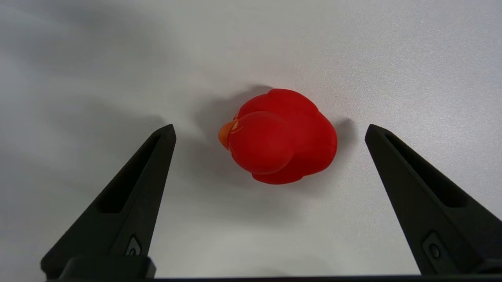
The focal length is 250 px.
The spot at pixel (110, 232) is 80 millimetres above the work surface.
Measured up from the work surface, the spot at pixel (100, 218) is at 76 millimetres.
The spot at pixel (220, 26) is 0 millimetres above the work surface.
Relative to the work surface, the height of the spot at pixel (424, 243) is 64 millimetres.
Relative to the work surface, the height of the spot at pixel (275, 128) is 36 millimetres.
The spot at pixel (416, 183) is 58 millimetres above the work surface.
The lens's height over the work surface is 139 millimetres.
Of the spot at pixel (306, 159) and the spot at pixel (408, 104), the spot at pixel (306, 159) is higher.
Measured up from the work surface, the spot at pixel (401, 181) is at 48 millimetres.
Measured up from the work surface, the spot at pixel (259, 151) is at 40 millimetres.
